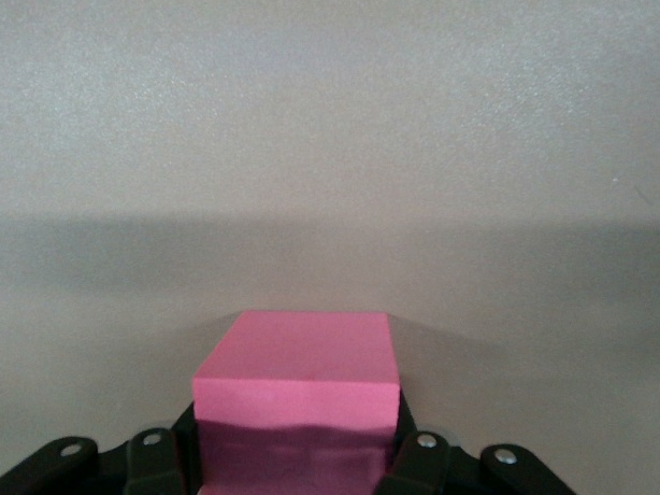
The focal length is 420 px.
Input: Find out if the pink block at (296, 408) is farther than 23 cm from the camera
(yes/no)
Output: no
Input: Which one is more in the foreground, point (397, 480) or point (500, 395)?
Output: point (397, 480)
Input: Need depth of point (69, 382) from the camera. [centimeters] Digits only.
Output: 18.6
